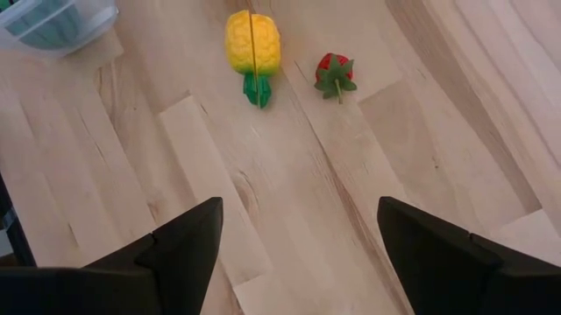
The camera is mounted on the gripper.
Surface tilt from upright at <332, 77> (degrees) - 49°
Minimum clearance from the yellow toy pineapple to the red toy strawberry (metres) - 0.032m
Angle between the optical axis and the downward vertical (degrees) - 9°
